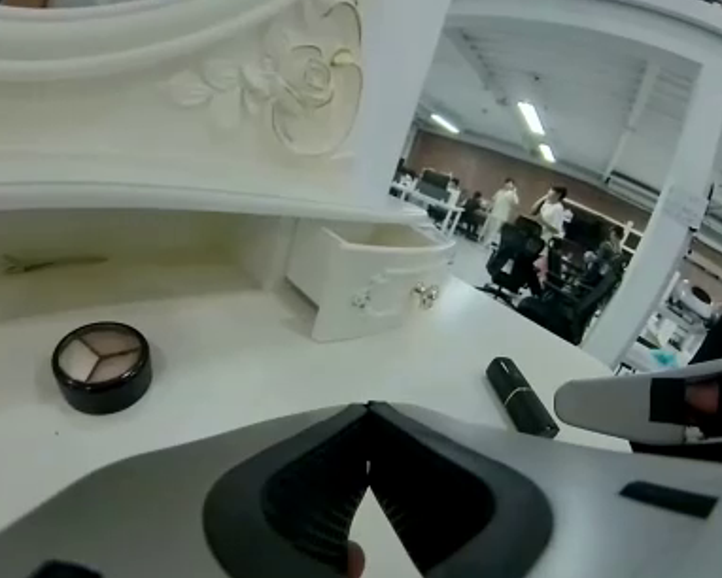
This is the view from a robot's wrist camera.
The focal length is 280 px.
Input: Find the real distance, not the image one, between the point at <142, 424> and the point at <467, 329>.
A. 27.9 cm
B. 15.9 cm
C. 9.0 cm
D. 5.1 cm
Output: A
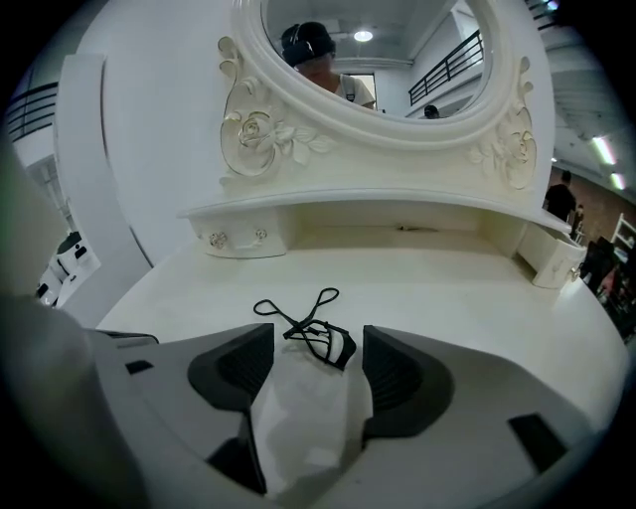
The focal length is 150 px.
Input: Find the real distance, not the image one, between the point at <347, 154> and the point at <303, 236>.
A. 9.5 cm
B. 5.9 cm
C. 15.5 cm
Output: C
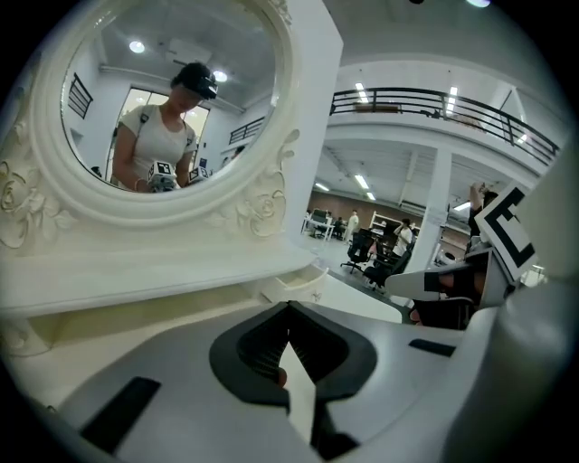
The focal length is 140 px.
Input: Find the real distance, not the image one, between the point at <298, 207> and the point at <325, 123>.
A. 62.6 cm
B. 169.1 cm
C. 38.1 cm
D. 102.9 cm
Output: C
